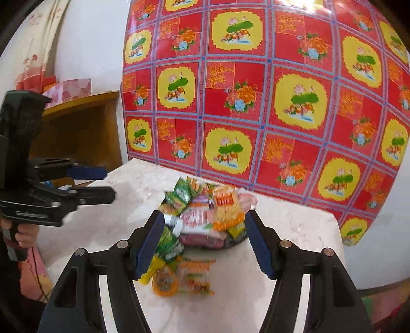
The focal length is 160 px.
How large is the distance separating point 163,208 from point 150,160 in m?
0.274

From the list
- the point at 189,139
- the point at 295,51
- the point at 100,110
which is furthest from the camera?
the point at 100,110

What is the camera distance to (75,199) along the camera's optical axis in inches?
4.15

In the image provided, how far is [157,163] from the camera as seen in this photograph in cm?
49.2

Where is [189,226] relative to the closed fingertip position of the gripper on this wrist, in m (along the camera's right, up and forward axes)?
(-0.024, -0.042, 0.085)

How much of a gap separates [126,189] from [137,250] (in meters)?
0.321

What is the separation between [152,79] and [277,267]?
464 millimetres

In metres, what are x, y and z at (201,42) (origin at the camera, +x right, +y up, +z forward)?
(-0.010, 0.300, 0.273)

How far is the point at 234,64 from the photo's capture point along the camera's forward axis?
27.4 cm

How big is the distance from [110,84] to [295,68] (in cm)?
57.6

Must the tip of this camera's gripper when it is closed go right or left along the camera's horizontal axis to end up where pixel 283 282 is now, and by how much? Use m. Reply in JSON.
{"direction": "right", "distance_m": 0.031}

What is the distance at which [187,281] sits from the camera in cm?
16.0

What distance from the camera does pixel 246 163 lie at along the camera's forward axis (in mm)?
367

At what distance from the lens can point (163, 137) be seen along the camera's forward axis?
0.437 m

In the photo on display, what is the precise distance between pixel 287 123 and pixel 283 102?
4.6 centimetres

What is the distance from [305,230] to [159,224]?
28.1 centimetres

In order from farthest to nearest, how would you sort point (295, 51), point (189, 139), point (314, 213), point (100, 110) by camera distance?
point (100, 110) → point (189, 139) → point (314, 213) → point (295, 51)

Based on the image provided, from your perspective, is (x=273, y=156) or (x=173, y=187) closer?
(x=273, y=156)

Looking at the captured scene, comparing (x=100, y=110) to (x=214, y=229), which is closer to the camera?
(x=214, y=229)

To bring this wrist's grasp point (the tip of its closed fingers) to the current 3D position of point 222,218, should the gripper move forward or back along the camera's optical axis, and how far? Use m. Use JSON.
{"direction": "forward", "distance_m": 0.089}

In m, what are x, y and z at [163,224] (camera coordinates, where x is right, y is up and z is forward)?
(-0.032, -0.040, 0.112)

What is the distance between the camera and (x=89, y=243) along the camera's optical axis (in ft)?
0.645

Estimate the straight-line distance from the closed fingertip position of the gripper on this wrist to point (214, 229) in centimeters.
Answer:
9.2

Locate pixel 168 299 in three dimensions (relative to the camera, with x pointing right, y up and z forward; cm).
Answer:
(-4.7, -16.2, 14.8)

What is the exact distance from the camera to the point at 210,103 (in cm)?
33.8

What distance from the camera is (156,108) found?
0.404m

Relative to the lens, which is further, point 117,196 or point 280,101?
point 117,196
